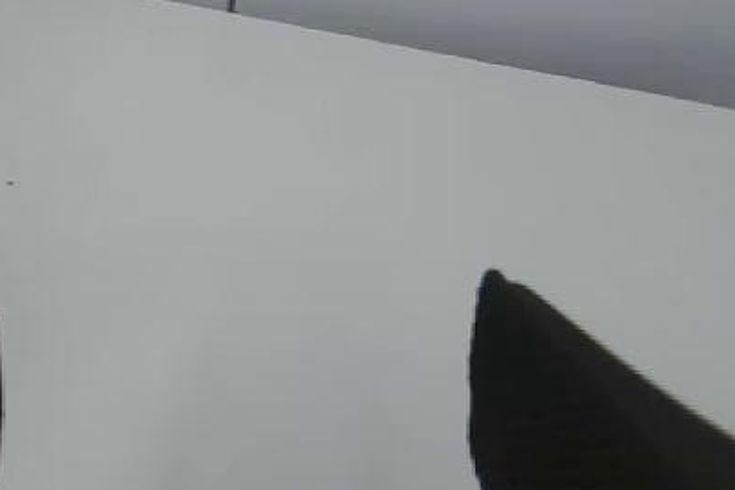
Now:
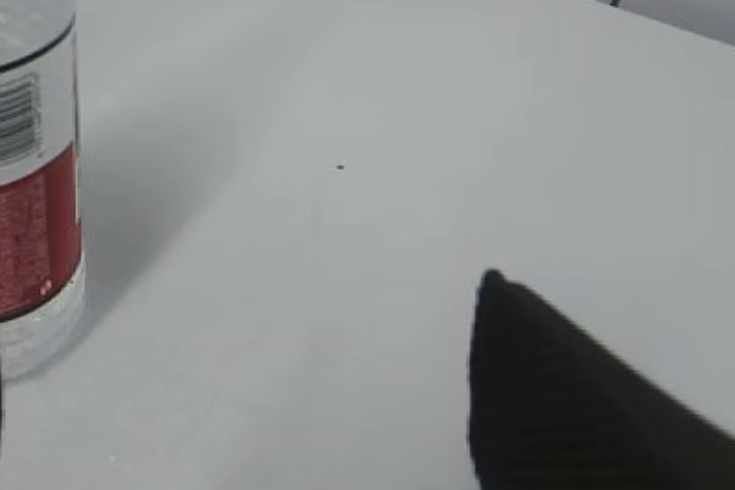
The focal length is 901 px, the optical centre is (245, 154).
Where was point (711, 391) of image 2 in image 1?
[311, 285]
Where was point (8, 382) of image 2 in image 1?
out of view
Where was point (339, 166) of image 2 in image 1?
[14, 177]
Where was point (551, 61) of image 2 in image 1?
[183, 57]
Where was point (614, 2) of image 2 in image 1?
[230, 8]
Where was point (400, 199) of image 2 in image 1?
[68, 194]
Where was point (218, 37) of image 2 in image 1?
out of view
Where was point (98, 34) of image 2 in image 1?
out of view
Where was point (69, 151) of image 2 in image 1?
out of view
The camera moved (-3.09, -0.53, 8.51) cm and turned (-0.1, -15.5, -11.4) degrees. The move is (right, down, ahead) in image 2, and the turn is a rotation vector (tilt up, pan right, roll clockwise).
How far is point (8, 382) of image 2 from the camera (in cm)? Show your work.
Match in image 1: out of view, so can't triangulate
Depth by eye ~ 28.8 cm
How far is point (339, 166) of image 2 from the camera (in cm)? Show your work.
Match in image 1: (14, 177)
Lens distortion: small
Corrected for the turn = (14, 177) rotated by (0.1, 15.5, 11.4) degrees = (261, 154)
Shift in x = 261 - 339 = -78 px
Pixels from centre = 261 - 245 = 16 px
Depth = (focal length * move right - pixels from centre * move ahead) / shift = (901 * (-3.09) - 16 * 8.51) / (-78) = (-2784.09 - 136.16) / (-78) = -2920.25 / (-78) = 37.4 cm
